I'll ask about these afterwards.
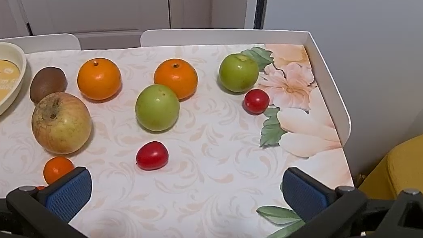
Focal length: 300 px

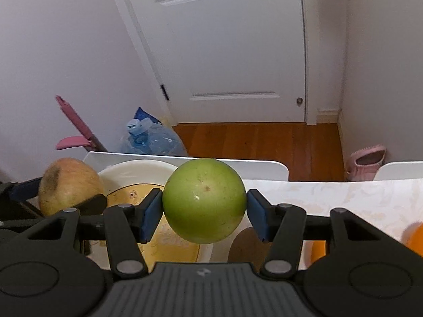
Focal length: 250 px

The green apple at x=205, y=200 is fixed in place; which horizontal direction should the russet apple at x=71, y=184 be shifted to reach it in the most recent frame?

Right.

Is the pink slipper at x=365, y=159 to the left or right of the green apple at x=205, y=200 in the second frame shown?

Right.

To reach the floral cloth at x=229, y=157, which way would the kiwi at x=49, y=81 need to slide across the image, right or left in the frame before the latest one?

Right.

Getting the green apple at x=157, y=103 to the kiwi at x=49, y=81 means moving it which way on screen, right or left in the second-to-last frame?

Left.

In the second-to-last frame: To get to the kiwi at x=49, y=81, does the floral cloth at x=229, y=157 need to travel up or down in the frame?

Up.

